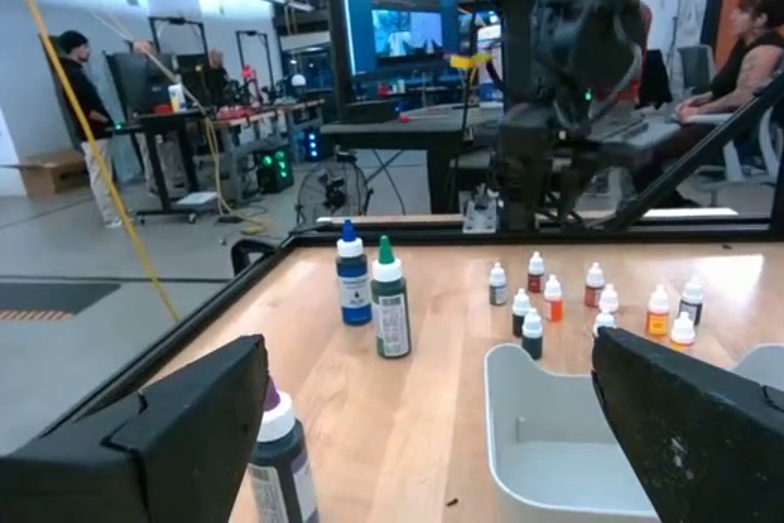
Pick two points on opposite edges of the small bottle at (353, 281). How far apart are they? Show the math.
Actual size ≈ 11.1 cm
Opposite edges: (348, 219), (357, 323)
Size in pixels = √((357 - 348)² + (323 - 219)²) = 104 px
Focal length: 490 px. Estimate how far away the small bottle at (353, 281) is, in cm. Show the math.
Distance from the camera = focal length × actual size / size in pixels = 490 × 11.1 / 104 = 52.3 cm
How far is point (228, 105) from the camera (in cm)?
384.9
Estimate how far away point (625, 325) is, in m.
0.47
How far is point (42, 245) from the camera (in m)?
3.45
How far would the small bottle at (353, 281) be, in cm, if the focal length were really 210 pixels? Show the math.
Distance from the camera = focal length × actual size / size in pixels = 210 × 11.1 / 104 = 22.4 cm
